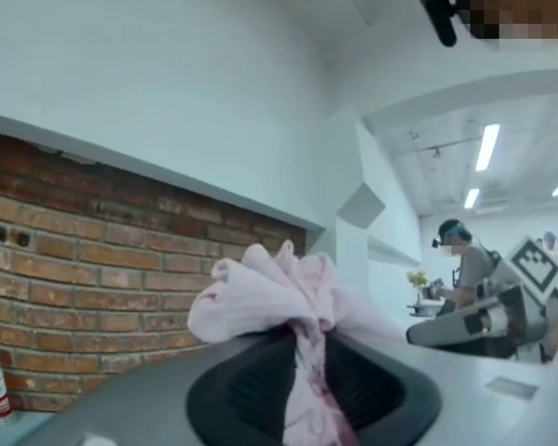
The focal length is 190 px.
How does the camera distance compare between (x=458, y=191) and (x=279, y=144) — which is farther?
(x=458, y=191)

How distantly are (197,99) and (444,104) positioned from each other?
128.7cm

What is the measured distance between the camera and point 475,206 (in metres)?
3.624

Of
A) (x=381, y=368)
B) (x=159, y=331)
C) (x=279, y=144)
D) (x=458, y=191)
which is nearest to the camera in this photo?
(x=381, y=368)

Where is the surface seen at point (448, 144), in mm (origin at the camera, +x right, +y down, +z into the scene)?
(2586, -1295, 2173)

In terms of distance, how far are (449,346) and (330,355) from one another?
0.487 ft

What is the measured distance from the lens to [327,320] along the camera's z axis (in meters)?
0.095

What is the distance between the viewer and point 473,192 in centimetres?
309.6

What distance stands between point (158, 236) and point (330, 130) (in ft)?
3.397

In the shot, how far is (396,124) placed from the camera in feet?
3.430

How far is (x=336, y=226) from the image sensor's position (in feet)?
2.962

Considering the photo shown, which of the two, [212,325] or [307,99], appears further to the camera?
[307,99]

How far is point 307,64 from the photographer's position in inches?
44.64

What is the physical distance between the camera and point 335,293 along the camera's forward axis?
105 millimetres

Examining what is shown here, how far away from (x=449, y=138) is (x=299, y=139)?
2.852 m

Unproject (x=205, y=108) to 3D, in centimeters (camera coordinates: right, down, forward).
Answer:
(-23.9, -36.2, 54.5)

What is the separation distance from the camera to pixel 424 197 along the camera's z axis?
393.7cm

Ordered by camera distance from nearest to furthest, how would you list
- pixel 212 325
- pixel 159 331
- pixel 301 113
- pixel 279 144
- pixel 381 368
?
pixel 381 368 < pixel 212 325 < pixel 159 331 < pixel 279 144 < pixel 301 113

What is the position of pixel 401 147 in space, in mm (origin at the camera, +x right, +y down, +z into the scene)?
(1897, -1239, 2519)

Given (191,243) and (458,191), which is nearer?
(191,243)

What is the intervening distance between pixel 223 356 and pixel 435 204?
238.65 inches

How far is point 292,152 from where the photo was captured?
32.98 inches

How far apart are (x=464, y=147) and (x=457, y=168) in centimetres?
69.8
